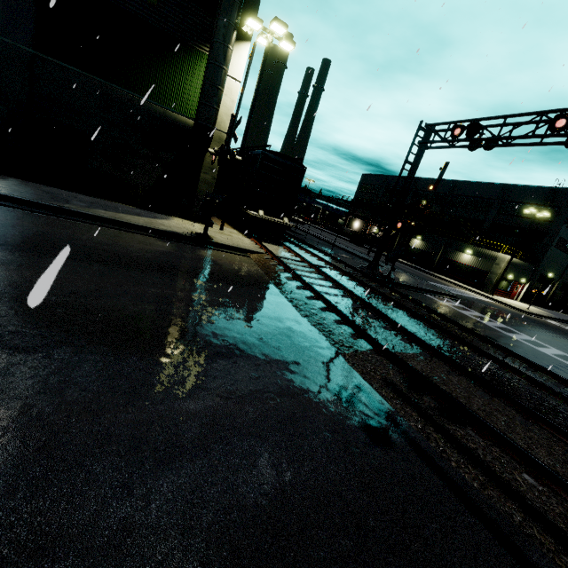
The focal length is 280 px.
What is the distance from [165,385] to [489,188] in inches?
2109

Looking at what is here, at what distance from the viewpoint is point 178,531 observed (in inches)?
92.4

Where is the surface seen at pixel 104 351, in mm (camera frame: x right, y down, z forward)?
(-2593, 980, 4098)

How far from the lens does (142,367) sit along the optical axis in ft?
13.2

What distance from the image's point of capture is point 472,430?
189 inches

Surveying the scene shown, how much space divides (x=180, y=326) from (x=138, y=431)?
2.51 meters

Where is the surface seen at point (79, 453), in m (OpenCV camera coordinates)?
(-1.93, 1.60, 2.68)

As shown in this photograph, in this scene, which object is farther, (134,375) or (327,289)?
(327,289)

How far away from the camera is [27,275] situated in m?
5.43

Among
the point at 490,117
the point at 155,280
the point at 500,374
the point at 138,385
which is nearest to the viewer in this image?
the point at 138,385

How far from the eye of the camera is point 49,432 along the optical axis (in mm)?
2773

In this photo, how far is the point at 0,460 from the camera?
7.97ft

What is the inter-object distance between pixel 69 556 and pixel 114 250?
769 cm

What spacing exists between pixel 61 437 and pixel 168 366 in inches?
61.5

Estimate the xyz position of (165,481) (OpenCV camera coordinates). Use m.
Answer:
(-1.12, 1.87, 2.68)

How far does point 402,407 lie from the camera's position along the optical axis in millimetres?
5090

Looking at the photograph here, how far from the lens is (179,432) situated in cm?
323

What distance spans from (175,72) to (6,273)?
12596 millimetres

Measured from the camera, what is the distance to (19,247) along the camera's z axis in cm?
651

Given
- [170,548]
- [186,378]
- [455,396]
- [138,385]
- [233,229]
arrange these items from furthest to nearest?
1. [233,229]
2. [455,396]
3. [186,378]
4. [138,385]
5. [170,548]

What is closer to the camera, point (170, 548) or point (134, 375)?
point (170, 548)

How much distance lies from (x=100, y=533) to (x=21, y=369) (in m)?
2.26

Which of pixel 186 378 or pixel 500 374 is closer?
pixel 186 378
